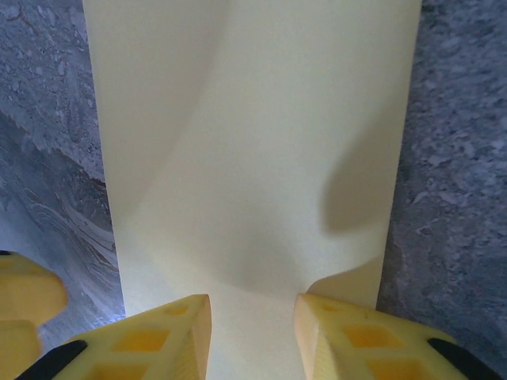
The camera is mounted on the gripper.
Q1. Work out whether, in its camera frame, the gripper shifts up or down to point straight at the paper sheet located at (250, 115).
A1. up

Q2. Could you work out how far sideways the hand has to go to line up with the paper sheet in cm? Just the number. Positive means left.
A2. 0.2

